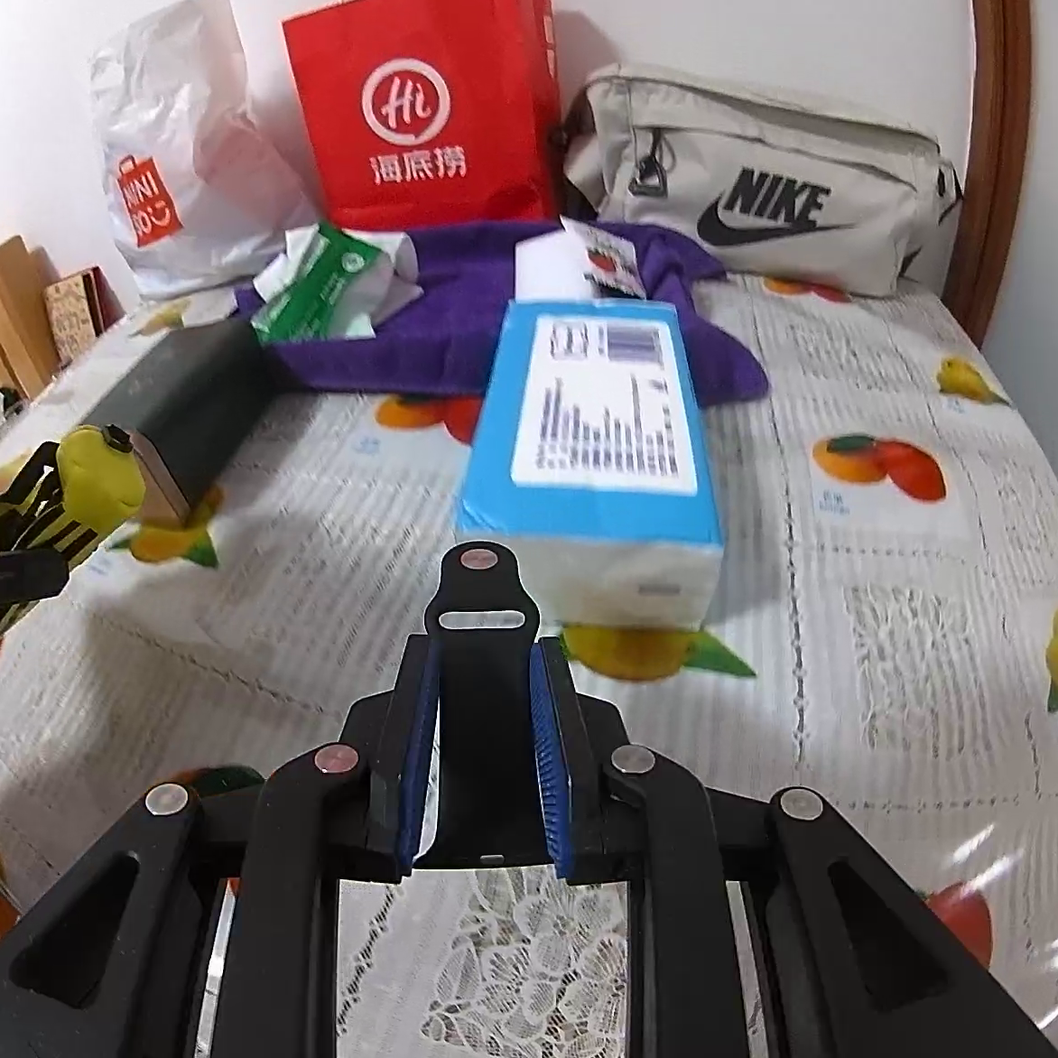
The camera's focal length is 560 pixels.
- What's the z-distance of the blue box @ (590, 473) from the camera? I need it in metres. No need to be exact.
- 0.18 metres
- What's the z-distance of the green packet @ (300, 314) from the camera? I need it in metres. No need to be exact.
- 0.35 metres
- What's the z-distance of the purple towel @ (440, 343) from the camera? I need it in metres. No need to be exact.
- 0.30 metres
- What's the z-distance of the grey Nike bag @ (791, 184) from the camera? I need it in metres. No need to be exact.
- 0.34 metres
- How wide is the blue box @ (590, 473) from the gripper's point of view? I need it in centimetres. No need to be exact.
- 8 centimetres
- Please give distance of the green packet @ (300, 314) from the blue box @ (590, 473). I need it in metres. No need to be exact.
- 0.26 metres
